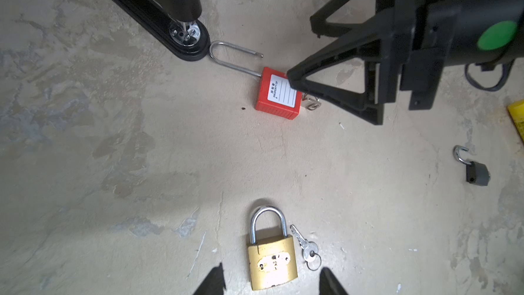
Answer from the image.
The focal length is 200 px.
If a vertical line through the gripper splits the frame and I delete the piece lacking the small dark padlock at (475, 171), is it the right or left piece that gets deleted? Left.
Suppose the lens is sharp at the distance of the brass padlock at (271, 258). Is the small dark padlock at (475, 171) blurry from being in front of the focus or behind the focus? Behind the focus.
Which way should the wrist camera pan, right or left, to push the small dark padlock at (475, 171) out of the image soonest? Left.
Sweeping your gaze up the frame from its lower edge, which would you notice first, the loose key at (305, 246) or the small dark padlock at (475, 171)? The loose key.
